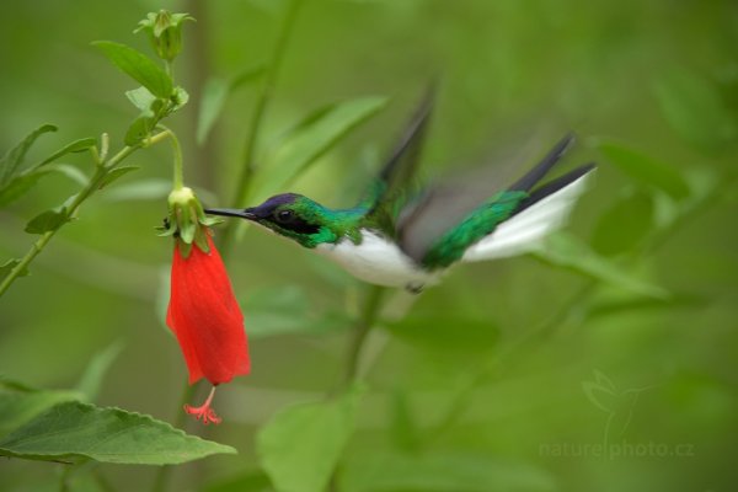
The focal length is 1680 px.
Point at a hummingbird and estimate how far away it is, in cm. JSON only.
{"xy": [423, 217], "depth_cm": 47.9}
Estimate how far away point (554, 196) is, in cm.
48.0
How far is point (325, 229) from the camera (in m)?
0.467
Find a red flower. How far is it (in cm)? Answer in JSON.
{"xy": [206, 319], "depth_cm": 44.3}
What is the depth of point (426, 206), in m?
0.482
